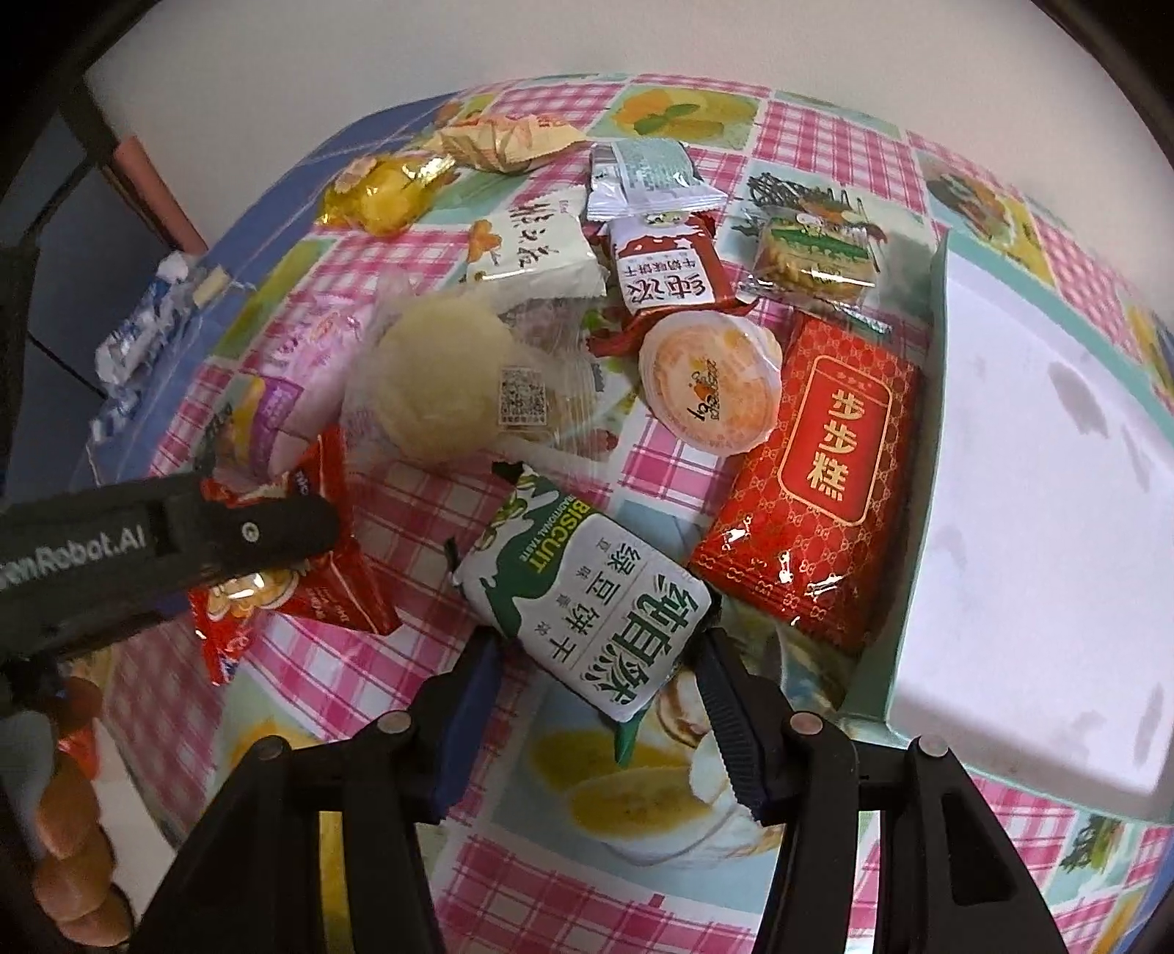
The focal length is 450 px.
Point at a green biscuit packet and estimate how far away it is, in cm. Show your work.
Position in the image: (588, 595)
Opposite edges: (488, 527), (677, 666)
Size in the image = sqrt((677 - 488)^2 + (666 - 527)^2) = 235 px
True size ≈ 6.2 cm
Depth = focal length * true size / size in the image = 450 * 6.2 / 235 = 11.9 cm
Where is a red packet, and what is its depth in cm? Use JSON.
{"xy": [815, 478], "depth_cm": 12.8}
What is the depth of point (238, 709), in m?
0.135
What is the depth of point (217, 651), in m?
0.100
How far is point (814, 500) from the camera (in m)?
0.126
